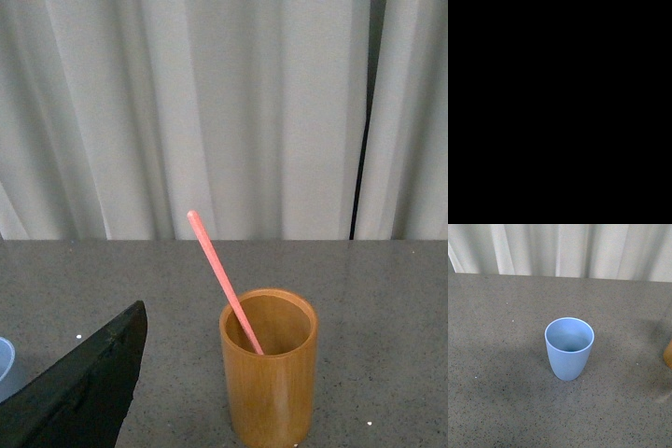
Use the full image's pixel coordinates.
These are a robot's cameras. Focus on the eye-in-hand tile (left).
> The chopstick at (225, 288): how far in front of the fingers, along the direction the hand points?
0.175 metres
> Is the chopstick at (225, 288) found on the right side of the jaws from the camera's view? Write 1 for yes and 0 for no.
0
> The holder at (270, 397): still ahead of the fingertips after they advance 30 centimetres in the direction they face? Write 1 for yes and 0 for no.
0
